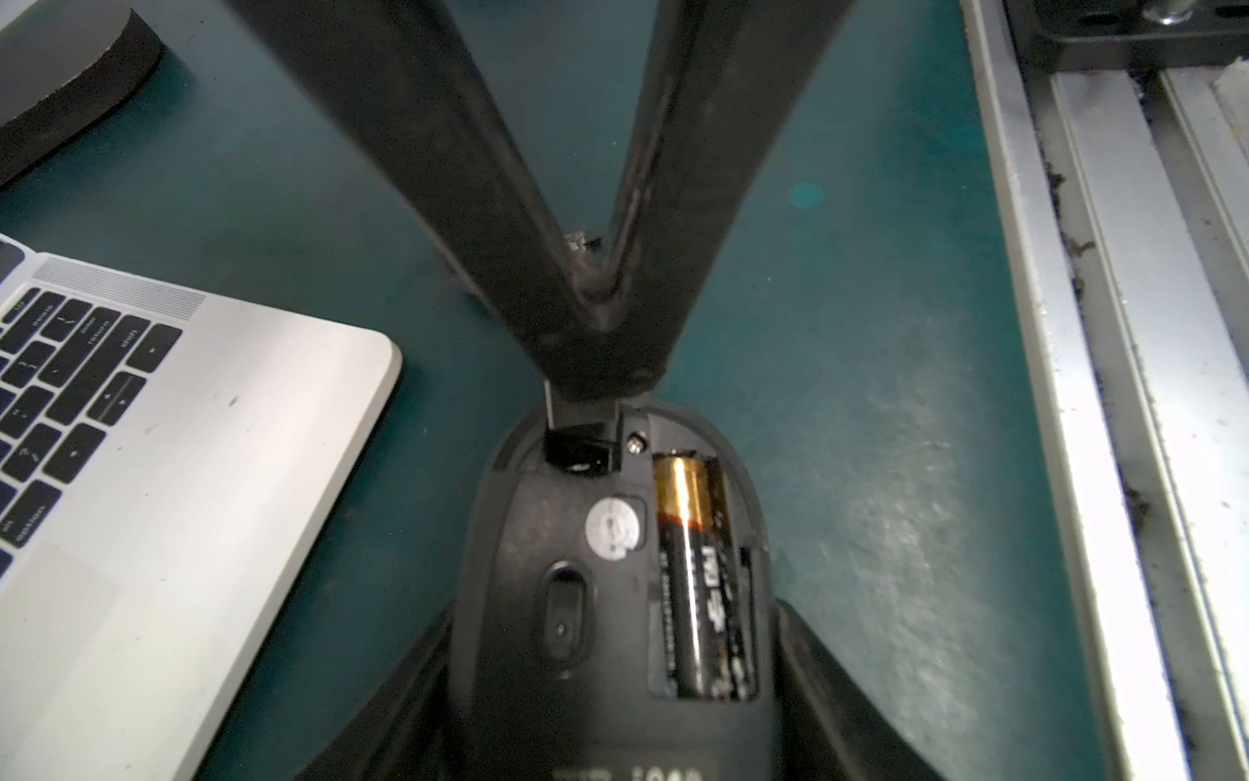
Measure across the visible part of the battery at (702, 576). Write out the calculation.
Physical span ≈ 1.2 cm
Opposite edges: (662, 582), (730, 572)
Span in the image = √((730 - 662)² + (582 - 572)²) = 69 px
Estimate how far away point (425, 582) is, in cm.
11.4
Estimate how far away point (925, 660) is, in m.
0.09
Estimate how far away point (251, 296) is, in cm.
17.1
